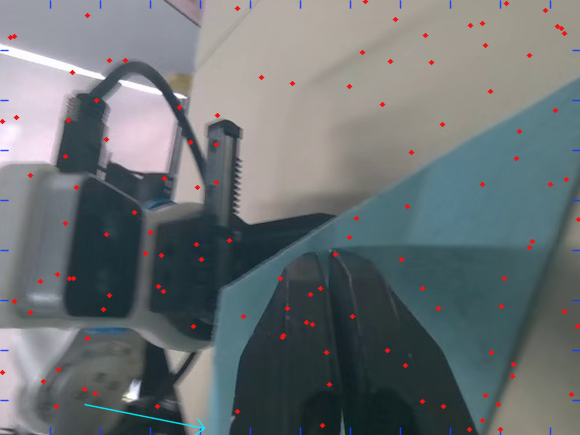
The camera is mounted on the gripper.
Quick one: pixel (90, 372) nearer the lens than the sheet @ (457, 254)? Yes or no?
no
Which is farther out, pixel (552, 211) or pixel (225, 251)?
pixel (225, 251)
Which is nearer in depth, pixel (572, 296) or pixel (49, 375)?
pixel (572, 296)
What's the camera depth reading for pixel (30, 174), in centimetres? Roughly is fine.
11
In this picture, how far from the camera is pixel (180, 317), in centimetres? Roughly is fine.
15
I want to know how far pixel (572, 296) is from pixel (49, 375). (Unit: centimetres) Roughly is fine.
26
